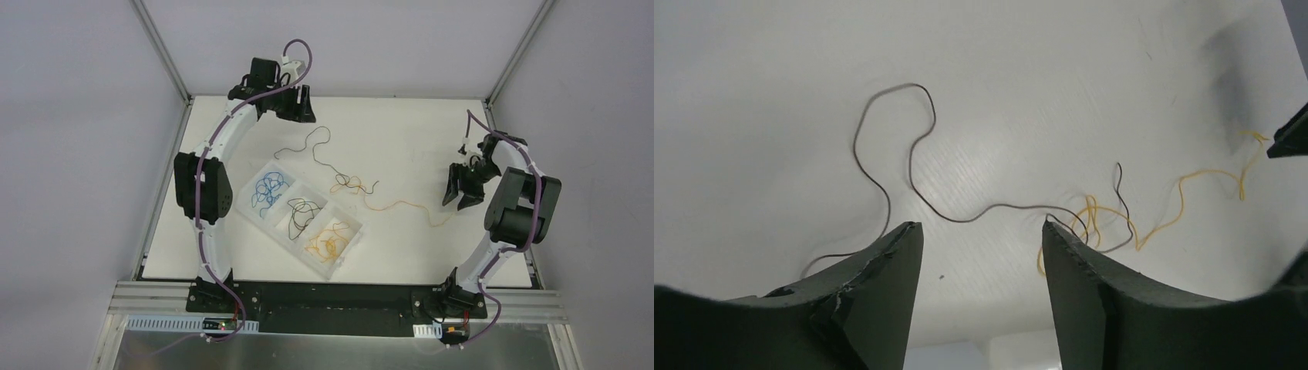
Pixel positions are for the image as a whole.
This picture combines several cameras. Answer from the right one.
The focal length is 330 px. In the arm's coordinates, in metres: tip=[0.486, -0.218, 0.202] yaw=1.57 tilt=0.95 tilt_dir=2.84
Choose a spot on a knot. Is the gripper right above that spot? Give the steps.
Knot: pixel (1090, 219)
Going straight down, the gripper lands at: (913, 212)
Gap right in the image ≈ 0.211 m
Gap up in the image ≈ -0.013 m
Image right, in the arm's axes = (cos(yaw), sin(yaw)) = (cos(1.57), sin(1.57)) = (0.001, 1.000)
Image up, in the arm's axes = (-sin(yaw), cos(yaw)) = (-1.000, 0.001)
Move = gap right × image right + gap up × image up = 0.211 × (0.001, 1.000) + (-0.013) × (-1.000, 0.001) = (0.013, 0.211) m
Target = tip + move = (0.486, -0.218) + (0.013, 0.211) = (0.499, -0.007) m
Length of the move = √(0.013² + 0.211²) = 0.211 m
Lined up (within 0.02 m)? 0.211 ≥ 0.02, so no
